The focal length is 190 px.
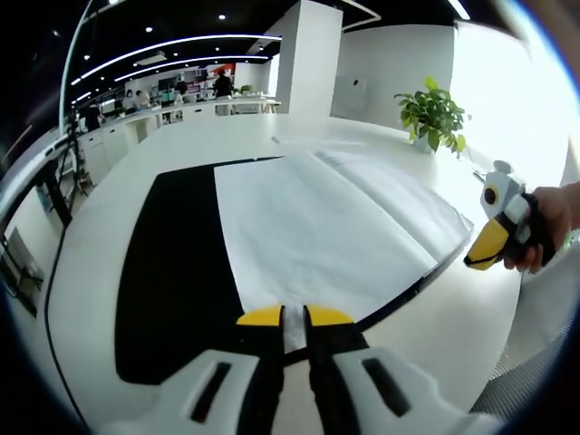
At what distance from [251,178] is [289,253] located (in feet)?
0.491

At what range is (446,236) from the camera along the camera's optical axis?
188 millimetres

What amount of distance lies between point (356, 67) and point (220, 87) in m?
2.920

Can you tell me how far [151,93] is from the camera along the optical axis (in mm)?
3250

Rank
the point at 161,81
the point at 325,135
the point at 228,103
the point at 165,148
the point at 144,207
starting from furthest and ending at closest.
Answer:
the point at 161,81, the point at 228,103, the point at 325,135, the point at 165,148, the point at 144,207

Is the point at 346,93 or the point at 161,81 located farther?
the point at 161,81

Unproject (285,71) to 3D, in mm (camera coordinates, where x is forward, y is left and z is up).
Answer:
(2290, 117, 2233)

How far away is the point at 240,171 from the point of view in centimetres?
28.6

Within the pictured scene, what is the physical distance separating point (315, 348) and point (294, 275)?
8.2cm

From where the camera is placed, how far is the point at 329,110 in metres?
2.754

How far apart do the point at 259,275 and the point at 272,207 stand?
3.59 inches

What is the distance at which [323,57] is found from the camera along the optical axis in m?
2.089

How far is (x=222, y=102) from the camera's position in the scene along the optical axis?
1.904 m

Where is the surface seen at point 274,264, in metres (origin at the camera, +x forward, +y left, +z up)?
(0.153, 0.015, -0.038)

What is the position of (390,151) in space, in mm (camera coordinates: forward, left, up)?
(526, -310, 209)

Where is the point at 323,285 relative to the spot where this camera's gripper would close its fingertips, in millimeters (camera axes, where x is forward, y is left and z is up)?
(23, -20, 7)

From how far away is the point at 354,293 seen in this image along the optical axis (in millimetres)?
133

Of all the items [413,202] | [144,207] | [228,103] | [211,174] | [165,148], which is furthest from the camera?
[228,103]

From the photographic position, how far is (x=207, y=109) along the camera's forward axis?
5.869 feet

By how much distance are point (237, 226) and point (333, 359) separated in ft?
0.508

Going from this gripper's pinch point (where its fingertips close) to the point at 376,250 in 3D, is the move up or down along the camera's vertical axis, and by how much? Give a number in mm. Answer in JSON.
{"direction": "up", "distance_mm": 27}

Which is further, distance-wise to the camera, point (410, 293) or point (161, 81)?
point (161, 81)

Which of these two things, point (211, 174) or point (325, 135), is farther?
point (325, 135)

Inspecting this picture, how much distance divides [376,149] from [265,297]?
0.544 meters

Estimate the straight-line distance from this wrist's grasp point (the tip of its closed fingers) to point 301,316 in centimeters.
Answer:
0.9

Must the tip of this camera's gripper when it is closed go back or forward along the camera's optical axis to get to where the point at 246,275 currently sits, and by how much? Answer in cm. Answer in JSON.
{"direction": "forward", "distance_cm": 2.6}

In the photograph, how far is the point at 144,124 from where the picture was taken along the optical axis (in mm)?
1949
